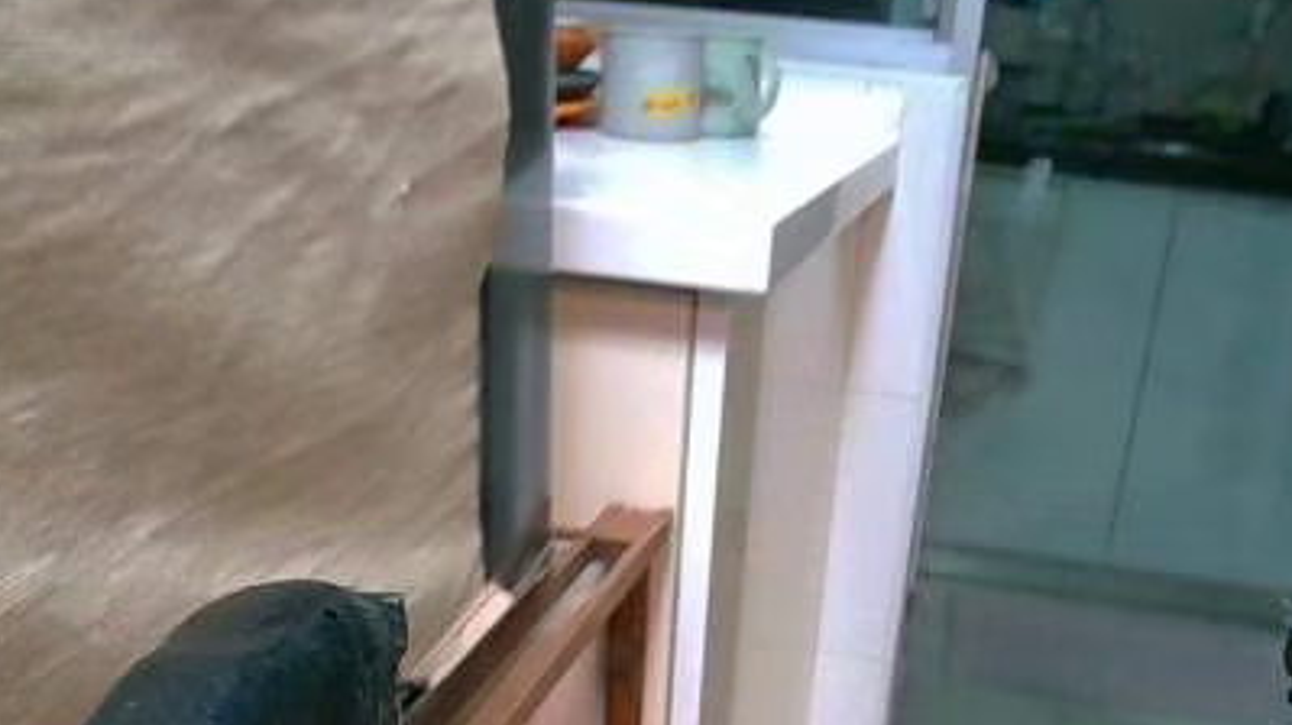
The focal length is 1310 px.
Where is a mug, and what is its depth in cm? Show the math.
Location: (646, 66)
Edge pixels: (600, 85), (701, 85)
Span in pixels = 701 − 600 = 101 px
Physical span ≈ 7.3 cm
Depth = focal length × physical span / span in pixels = 1310 × 7.3 / 101 = 94.7 cm
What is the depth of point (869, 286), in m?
1.081
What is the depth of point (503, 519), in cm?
52.6
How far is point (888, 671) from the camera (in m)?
1.185
